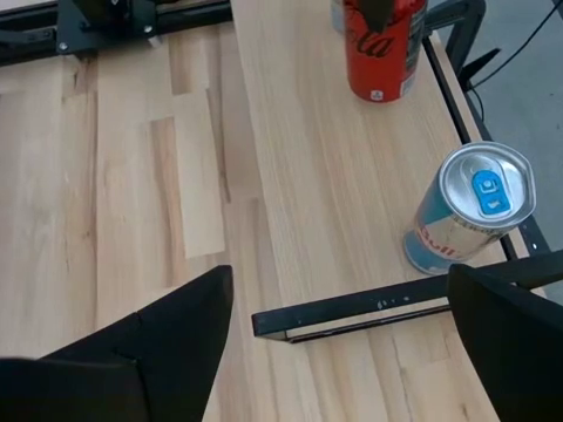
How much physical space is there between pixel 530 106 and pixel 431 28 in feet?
3.84

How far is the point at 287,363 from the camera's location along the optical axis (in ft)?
1.14

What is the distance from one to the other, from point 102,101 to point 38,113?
8.1cm

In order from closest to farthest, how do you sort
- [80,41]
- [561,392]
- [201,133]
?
[561,392] < [201,133] < [80,41]

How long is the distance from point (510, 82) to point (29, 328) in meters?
1.59

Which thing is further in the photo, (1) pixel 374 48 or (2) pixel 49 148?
(2) pixel 49 148

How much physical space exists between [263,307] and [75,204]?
0.791 ft

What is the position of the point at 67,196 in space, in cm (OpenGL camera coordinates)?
(-23.7, 1.6, -44.1)

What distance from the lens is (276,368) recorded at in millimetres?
348

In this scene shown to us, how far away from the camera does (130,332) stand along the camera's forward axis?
2.70 inches

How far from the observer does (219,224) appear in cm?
40.6

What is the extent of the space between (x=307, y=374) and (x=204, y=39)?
0.42 m

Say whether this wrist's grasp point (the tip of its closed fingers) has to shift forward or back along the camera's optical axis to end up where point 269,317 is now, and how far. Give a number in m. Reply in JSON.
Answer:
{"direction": "forward", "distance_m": 0.081}

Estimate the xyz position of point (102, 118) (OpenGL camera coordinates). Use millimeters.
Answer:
(-213, 110, -474)

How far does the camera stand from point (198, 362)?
8.2 cm

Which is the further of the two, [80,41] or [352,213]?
[80,41]

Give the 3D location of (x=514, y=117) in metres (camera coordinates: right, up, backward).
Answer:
(0.841, 0.337, -1.308)

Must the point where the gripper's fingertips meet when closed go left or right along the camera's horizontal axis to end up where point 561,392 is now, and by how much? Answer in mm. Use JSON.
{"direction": "right", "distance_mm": 29}

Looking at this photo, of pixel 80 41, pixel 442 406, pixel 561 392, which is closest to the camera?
pixel 561 392

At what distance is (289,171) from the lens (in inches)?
14.43

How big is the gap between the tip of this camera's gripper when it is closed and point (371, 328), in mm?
266

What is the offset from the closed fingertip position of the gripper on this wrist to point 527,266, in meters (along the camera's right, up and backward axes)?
(0.105, -0.009, -0.074)

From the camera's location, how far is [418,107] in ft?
1.22

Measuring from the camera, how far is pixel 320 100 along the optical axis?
0.39 m

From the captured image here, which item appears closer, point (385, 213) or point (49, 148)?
point (385, 213)

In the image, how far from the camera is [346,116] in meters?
0.38

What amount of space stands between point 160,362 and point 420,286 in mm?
149
